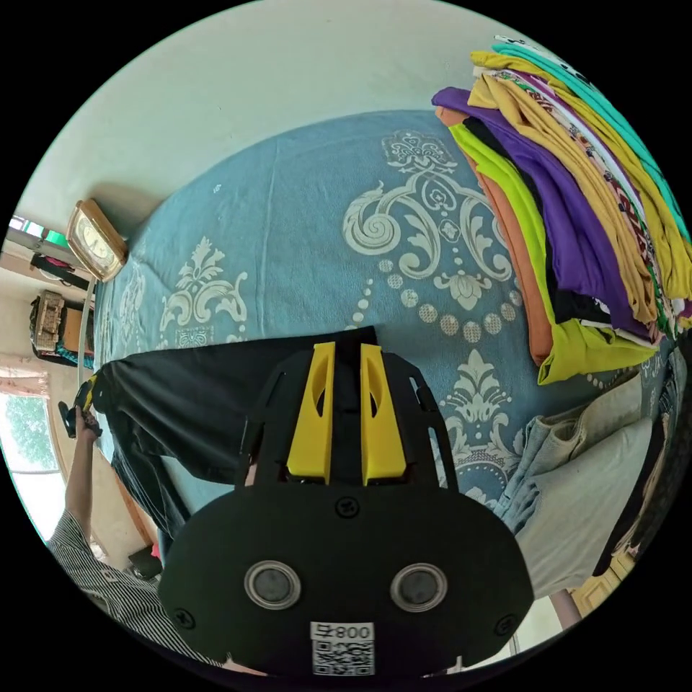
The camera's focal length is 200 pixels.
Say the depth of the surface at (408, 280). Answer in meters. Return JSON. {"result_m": 0.185}
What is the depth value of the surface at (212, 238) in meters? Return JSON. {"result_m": 0.257}
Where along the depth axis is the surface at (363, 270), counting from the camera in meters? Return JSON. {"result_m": 0.195}
